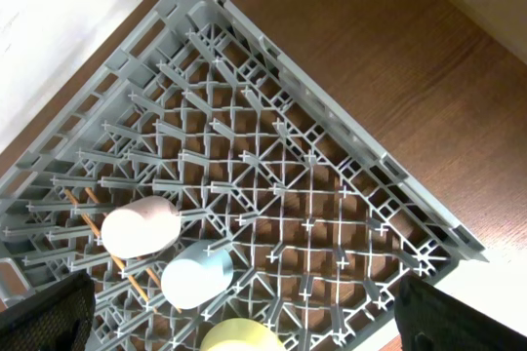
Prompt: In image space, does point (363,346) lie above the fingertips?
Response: No.

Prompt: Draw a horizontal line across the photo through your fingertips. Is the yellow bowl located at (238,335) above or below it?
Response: In the photo, the yellow bowl located at (238,335) is below the fingertips.

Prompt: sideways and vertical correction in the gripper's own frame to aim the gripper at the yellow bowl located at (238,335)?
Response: Shift 6 mm to the left and 251 mm down.

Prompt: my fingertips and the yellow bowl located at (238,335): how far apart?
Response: That's about 310 mm.

